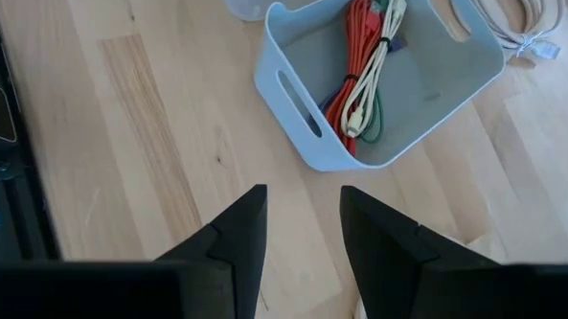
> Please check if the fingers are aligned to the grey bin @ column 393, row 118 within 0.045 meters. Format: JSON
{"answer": false}
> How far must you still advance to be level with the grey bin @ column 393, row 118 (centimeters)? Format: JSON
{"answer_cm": 21.1}
